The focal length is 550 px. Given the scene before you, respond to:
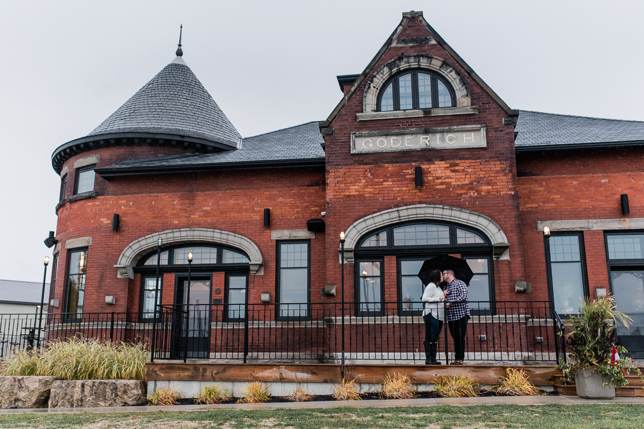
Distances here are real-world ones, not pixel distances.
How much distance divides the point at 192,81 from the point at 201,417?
14.3 meters

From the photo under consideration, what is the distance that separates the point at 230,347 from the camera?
46.1 feet

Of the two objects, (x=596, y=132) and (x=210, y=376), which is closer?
(x=210, y=376)

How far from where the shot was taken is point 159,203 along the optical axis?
15188 millimetres

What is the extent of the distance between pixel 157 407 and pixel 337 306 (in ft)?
15.6

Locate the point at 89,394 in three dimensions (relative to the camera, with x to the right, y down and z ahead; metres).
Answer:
(-4.12, 3.19, 9.66)

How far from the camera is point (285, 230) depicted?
14.4 meters

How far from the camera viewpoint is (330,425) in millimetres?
6711

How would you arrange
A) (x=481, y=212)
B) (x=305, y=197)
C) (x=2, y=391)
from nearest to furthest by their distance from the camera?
(x=2, y=391), (x=481, y=212), (x=305, y=197)

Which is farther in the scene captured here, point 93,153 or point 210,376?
point 93,153

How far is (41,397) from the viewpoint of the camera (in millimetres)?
9898

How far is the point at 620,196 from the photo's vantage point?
43.4 feet

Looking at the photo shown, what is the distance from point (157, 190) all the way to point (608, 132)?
12242 mm

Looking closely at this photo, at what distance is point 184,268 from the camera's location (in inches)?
582

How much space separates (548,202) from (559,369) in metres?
5.34

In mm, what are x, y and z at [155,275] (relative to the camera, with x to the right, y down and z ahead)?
(-4607, 1703, 15094)

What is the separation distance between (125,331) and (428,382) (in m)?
8.63

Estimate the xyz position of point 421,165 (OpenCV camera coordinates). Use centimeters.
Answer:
(234, -114, 1280)

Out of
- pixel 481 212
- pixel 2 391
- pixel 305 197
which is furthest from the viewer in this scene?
pixel 305 197

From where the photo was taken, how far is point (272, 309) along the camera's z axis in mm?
13641

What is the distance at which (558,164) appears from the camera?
44.9 feet

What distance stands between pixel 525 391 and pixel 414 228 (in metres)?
4.75

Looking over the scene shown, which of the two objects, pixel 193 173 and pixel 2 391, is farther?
pixel 193 173
